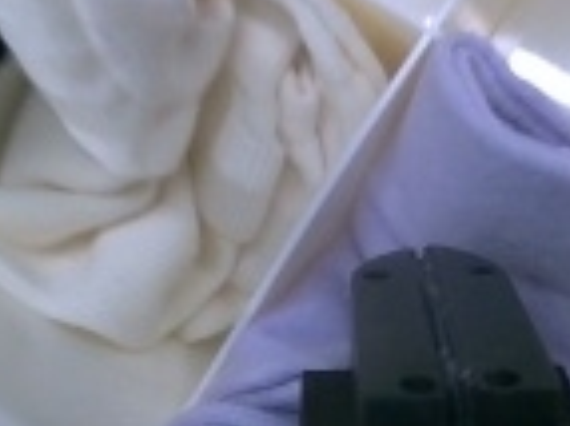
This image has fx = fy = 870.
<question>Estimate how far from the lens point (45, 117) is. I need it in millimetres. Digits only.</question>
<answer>141</answer>
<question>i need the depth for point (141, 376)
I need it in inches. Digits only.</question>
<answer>5.3</answer>
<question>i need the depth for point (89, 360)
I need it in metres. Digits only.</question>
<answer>0.126</answer>
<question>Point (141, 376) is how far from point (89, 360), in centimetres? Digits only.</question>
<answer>1.0</answer>
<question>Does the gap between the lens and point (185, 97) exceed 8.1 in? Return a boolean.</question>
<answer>False</answer>
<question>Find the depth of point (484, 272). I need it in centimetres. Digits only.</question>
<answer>9.4</answer>
